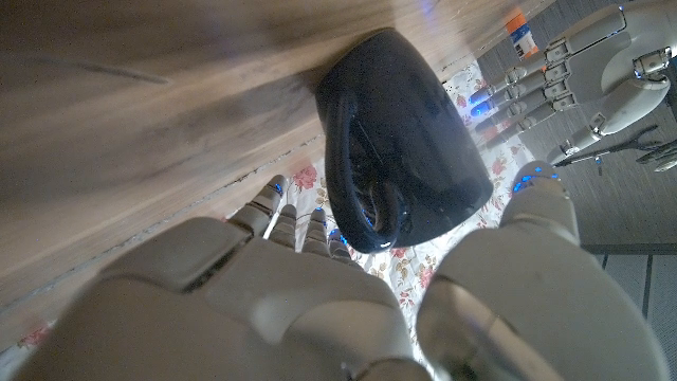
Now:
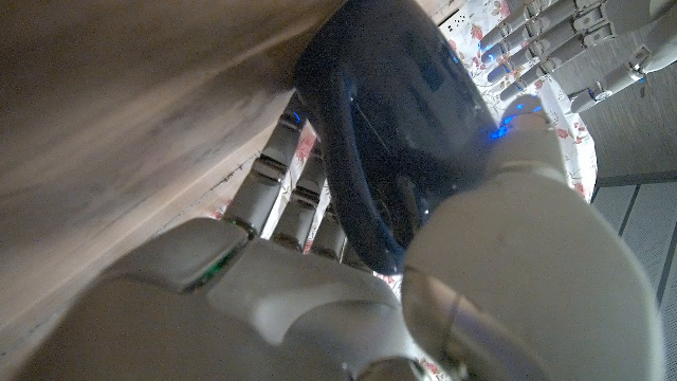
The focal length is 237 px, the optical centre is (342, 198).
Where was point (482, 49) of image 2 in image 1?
[472, 103]
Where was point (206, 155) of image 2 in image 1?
[249, 131]
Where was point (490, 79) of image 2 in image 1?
[478, 130]
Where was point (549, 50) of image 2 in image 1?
[526, 111]
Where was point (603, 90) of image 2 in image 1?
[571, 146]
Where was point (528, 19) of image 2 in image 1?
[508, 84]
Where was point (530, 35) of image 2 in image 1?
[510, 97]
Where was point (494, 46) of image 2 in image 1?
[481, 102]
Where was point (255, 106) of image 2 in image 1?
[301, 94]
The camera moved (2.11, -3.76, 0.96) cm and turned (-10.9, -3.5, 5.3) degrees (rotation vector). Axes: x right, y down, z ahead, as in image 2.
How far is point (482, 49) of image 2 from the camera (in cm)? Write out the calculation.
Same point in image 1: (472, 103)
Lens distortion: small, but non-square pixels can throw off triangulation
Estimated depth ≈ 30.1 cm
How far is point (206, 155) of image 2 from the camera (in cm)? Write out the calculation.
Same point in image 1: (249, 131)
Lens distortion: small
Without the rotation = (249, 131) rotated by (10.9, 3.5, -5.3) degrees = (251, 90)
Parallax in y = 90 − 155 = -65 px
Pixels from centre = 90 − 198 = -108 px
Depth = (focal length × move down − pixels from centre × move ahead) / parallax = (237 × (-3.76) − (-108) × 0.96) / (-65) = (-891.12 − (-103.68)) / (-65) = -787.44 / (-65) = 12.1 cm
